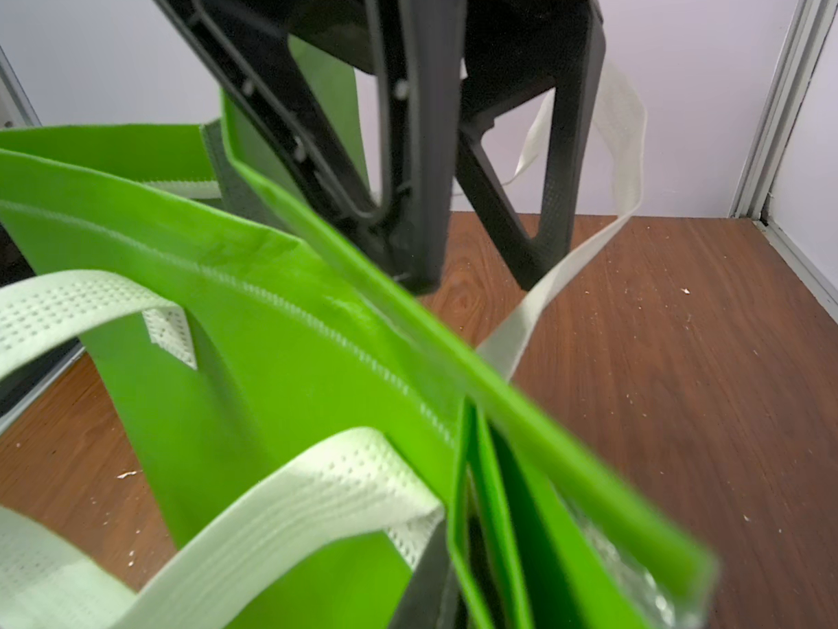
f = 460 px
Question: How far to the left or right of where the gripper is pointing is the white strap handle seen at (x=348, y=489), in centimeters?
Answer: 2.9cm left

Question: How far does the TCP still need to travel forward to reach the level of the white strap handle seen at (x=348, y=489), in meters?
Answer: 0.007m

